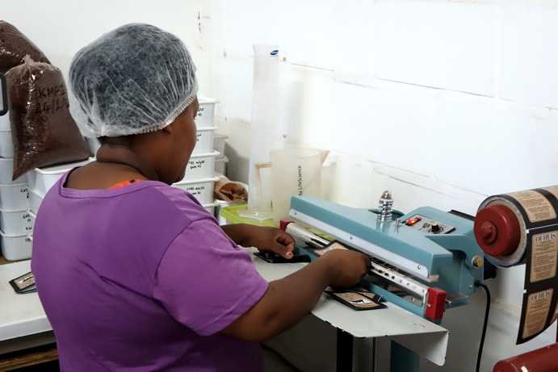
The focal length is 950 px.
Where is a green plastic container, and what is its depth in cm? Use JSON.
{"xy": [237, 219], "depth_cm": 281.2}
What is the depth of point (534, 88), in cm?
226.4
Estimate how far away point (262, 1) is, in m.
3.106
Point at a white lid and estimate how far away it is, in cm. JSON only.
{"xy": [62, 167], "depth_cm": 279.4}
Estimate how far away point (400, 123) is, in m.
2.590
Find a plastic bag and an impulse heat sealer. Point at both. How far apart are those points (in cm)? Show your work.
Plastic bag: at (41, 118), depth ≈ 274.4 cm
Impulse heat sealer: at (403, 251), depth ≈ 220.4 cm
Difference in the image plane ≈ 103.3 cm
Depth difference = 274.4 − 220.4 = 54.0 cm
Distance = √(difference in the image plane² + depth difference²) = √(103.3² + 54.0²) = 116.6 cm
